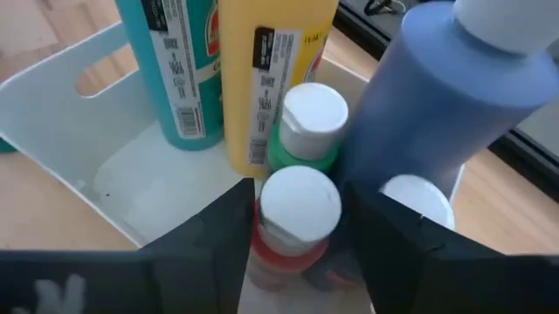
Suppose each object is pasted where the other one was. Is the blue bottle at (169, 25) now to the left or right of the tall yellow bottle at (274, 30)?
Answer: right
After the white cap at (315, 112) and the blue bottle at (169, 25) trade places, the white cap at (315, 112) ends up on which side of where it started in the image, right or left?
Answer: left
